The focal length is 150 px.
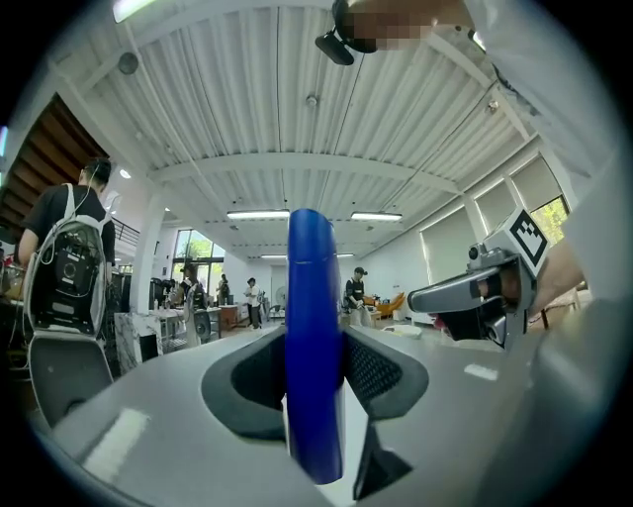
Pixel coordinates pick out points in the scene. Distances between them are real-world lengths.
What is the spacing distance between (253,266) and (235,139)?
4.615 m

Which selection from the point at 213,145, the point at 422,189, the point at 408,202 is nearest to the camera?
the point at 213,145

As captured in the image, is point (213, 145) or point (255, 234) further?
point (255, 234)

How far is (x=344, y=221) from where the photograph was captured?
3.741 m

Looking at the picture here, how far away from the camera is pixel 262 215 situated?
8.393 feet

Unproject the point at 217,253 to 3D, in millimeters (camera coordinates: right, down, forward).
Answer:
(-3863, 37, 5129)

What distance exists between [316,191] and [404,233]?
333.0 centimetres

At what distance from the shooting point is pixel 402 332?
7.895 feet

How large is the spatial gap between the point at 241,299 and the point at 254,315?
1278 mm

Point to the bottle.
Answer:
(314,347)

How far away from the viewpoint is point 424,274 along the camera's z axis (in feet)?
11.716

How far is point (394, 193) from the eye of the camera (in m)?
2.651

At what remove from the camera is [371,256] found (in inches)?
234.60

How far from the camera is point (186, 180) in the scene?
180.1 cm

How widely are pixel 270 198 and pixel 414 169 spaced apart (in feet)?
8.489

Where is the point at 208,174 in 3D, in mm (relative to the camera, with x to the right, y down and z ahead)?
(-1665, -1196, 1826)

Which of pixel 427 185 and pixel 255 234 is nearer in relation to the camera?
pixel 427 185

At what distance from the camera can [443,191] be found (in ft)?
8.174
